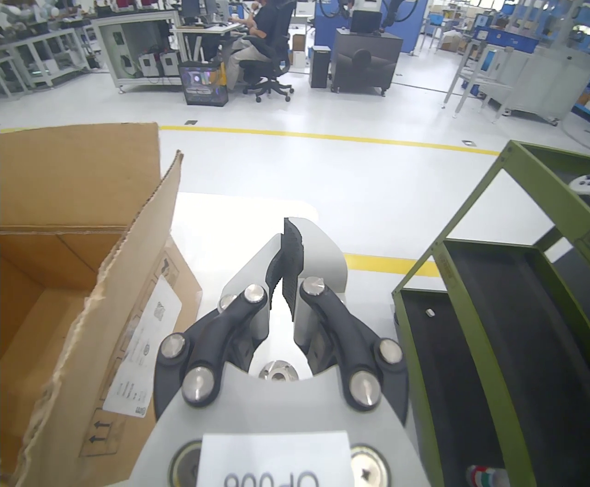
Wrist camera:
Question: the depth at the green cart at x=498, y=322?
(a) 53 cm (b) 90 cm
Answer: a

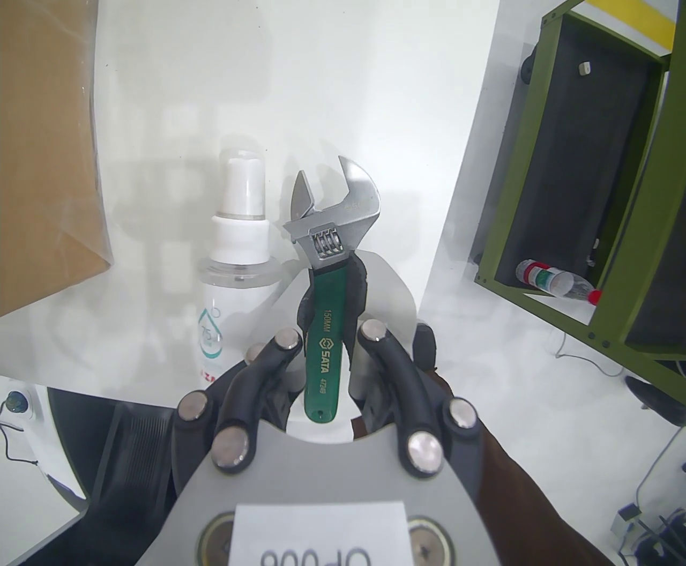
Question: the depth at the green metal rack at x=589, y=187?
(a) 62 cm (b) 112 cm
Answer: a

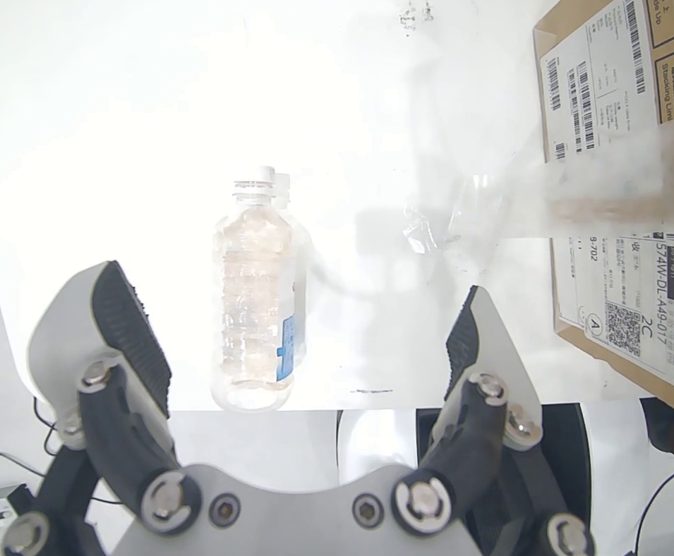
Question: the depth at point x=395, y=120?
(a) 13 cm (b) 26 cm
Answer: b

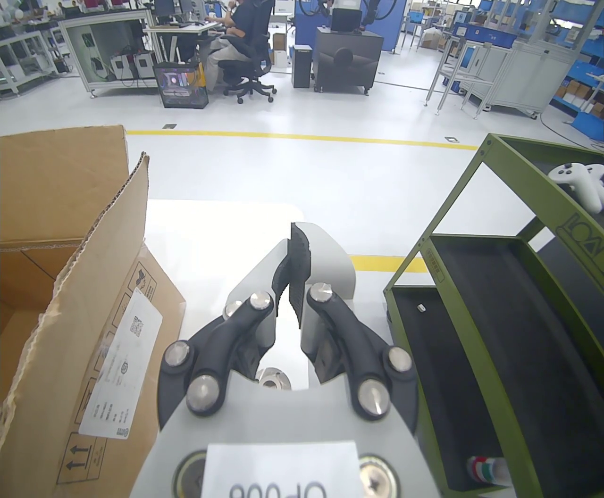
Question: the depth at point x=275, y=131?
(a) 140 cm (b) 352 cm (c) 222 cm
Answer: c

